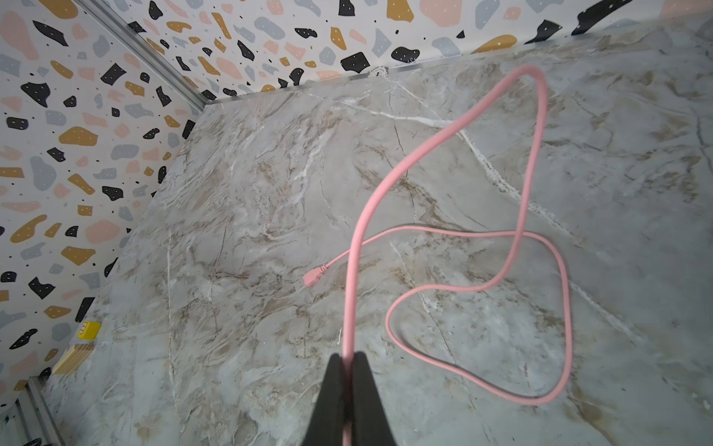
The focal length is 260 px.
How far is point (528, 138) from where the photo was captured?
0.30 m

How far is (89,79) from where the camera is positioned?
22.04 inches

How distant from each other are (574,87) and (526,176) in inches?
4.75

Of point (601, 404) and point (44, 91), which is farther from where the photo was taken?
point (44, 91)

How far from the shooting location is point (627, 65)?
0.28 metres

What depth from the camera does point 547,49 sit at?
33.3 centimetres

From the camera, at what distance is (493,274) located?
258mm

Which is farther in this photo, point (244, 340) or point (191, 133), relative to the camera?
point (191, 133)

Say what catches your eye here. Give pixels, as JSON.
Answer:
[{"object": "cable", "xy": [349, 294]}]

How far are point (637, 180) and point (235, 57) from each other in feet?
2.31

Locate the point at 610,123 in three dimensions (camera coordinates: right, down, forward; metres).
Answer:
(0.256, -0.094, 0.269)

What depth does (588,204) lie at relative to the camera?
0.25 meters

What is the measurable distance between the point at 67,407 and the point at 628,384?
31.01 inches

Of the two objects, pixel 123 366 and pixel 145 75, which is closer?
pixel 123 366

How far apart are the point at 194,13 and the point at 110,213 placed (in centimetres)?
48.5

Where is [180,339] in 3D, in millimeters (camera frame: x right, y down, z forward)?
(-279, 172, 399)

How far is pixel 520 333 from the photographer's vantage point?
0.23 metres

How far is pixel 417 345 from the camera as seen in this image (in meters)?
0.26
